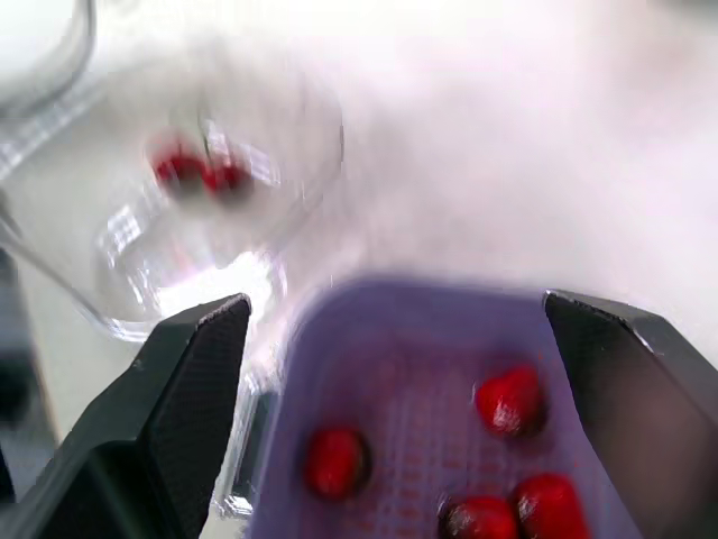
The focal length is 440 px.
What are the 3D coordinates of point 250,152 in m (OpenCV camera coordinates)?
(-0.078, -0.085, 0.311)

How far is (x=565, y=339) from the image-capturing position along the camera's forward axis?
0.092 meters

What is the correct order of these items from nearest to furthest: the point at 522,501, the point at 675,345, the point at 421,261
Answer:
the point at 675,345
the point at 522,501
the point at 421,261

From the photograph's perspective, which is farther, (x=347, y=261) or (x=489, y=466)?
(x=347, y=261)

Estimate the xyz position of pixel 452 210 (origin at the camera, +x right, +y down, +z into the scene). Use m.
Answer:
(0.059, -0.040, 0.282)

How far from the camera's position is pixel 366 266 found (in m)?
0.268

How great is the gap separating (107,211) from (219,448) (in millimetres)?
277

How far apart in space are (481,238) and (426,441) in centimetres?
12.6

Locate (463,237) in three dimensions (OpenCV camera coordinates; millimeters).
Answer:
(64, -22, 273)

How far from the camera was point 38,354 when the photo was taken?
26.3 cm

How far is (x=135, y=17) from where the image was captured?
0.398 metres

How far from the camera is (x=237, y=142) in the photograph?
0.315 metres

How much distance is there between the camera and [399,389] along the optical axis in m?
0.220

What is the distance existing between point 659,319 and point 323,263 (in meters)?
0.212

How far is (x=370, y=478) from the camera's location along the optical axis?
20.4 cm

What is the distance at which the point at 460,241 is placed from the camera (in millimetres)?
271

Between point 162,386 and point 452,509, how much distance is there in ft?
0.564

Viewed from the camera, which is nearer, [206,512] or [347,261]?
[206,512]

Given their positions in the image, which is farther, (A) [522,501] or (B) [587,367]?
(A) [522,501]

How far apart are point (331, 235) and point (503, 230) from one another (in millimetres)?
107

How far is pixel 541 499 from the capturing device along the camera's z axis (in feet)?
0.609

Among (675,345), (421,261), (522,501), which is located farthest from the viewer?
(421,261)

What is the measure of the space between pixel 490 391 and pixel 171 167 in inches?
9.32
